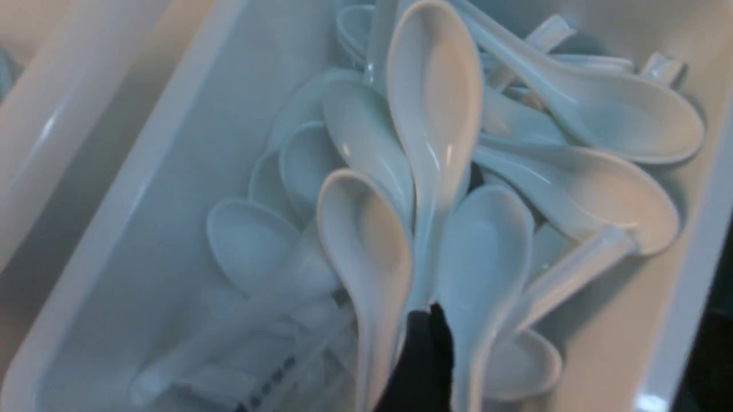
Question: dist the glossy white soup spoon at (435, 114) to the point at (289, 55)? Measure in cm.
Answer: approximately 10.2 cm

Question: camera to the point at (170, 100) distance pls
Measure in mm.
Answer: approximately 218 mm

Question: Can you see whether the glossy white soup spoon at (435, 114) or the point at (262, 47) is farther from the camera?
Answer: the point at (262, 47)

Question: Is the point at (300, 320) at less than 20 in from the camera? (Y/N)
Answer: Y

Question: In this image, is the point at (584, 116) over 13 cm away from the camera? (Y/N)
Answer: Y

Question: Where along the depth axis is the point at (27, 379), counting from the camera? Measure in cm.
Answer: approximately 19.9 cm

